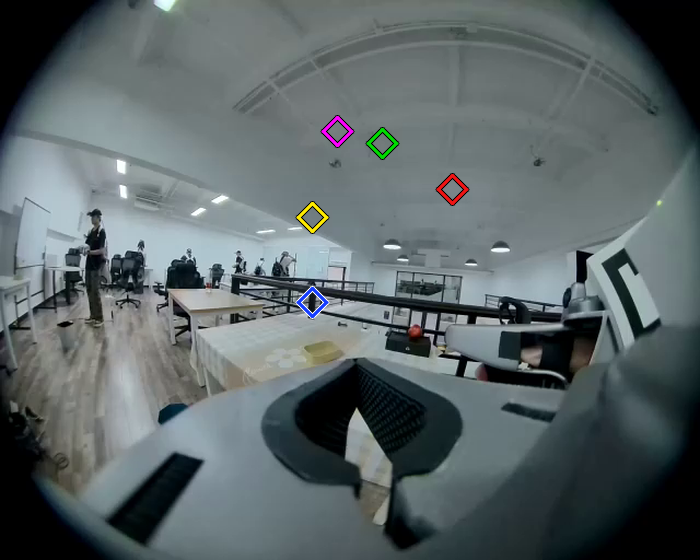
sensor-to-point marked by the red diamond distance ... 3.41 m
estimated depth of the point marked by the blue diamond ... 1.59 m
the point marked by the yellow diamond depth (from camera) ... 3.53 m
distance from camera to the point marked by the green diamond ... 2.52 m
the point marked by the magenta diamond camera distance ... 2.30 m
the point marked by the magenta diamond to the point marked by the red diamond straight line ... 2.95 m
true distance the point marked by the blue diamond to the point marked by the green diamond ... 3.00 m
